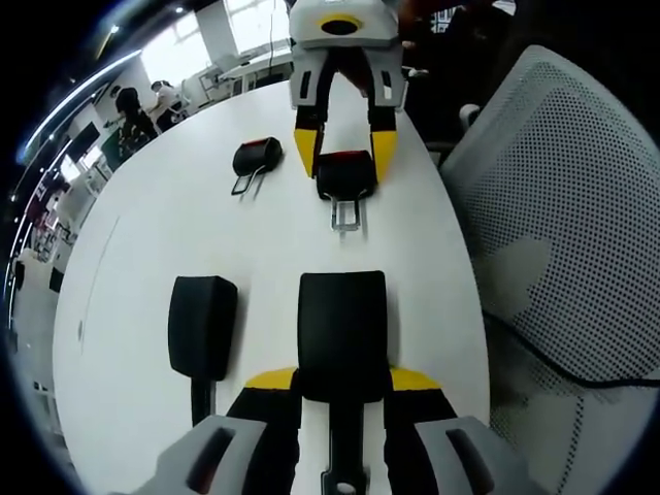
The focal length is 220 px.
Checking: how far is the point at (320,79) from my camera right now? approximately 0.139 meters
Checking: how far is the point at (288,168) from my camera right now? approximately 0.209 meters
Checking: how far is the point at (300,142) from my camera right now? approximately 0.170 meters
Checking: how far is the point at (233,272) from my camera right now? approximately 0.159 meters
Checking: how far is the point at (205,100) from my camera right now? approximately 2.346 meters
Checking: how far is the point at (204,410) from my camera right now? approximately 0.105 meters
